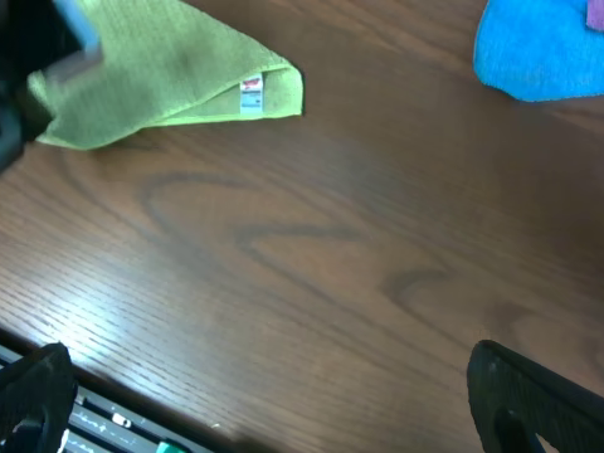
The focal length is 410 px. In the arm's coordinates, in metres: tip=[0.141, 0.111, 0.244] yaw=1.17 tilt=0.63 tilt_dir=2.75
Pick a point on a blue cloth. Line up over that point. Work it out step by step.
Blue cloth: pixel (549, 61)
Going straight down, the gripper lands at: (268, 327)
Error right in the image ≈ 0.262 m
Error up in the image ≈ 0.243 m
Image right, in the arm's axes = (cos(yaw), sin(yaw)) = (cos(1.17), sin(1.17)) = (0.390, 0.921)
Image up, in the arm's axes = (-sin(yaw), cos(yaw)) = (-0.921, 0.390)
Move = error right · image right + error up · image up = 0.262 · (0.390, 0.921) + 0.243 · (-0.921, 0.390) = (-0.122, 0.336) m
New position = tip + move = (0.141, 0.111) + (-0.122, 0.336) = (0.019, 0.447) m
Distance to move = √((-0.122)² + 0.336²) = 0.357 m
Lined up already (within 0.02 m)? 0.357 ≥ 0.02, so no
